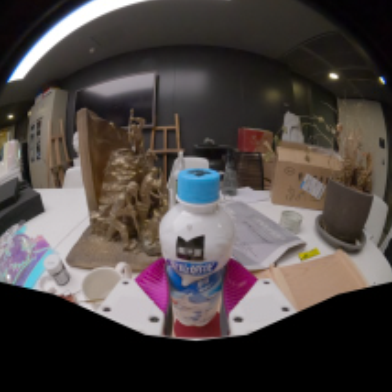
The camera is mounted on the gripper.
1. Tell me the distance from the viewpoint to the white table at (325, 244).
38.2 cm
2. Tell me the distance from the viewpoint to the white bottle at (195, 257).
9.2 cm
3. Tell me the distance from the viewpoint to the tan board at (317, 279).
25.7 cm
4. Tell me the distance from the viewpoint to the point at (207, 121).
209.8 cm
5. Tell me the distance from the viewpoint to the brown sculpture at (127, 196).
33.8 cm
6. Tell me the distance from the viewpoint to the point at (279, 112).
205.8 cm
